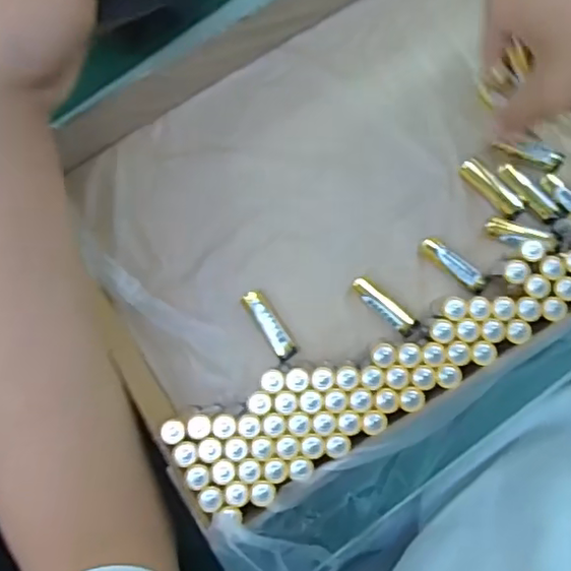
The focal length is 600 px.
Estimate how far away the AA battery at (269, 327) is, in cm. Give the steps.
Endpoints: (248, 291), (292, 359)
Real size ≈ 5.1 cm
Apparent size = √((292 − 248)² + (359 − 291)²) = 81 px
Depth = focal length × real size ÷ apparent size = 600 × 5.1 ÷ 81 = 37.8 cm
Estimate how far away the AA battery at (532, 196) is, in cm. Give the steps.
Endpoints: (500, 165), (556, 219)
Real size ≈ 5.0 cm
Apparent size = √((556 − 500)² + (219 − 165)²) = 78 px
Depth = focal length × real size ÷ apparent size = 600 × 5.0 ÷ 78 = 38.5 cm
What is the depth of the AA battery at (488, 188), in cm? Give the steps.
Endpoints: (463, 163), (519, 215)
Real size ≈ 4.9 cm
Apparent size = √((519 − 463)² + (215 − 163)²) = 76 px
Depth = focal length × real size ÷ apparent size = 600 × 4.9 ÷ 76 = 38.7 cm
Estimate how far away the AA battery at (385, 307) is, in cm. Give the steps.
Endpoints: (354, 280), (413, 332)
Real size ≈ 5.0 cm
Apparent size = √((413 − 354)² + (332 − 280)²) = 79 px
Depth = focal length × real size ÷ apparent size = 600 × 5.0 ÷ 79 = 38.0 cm
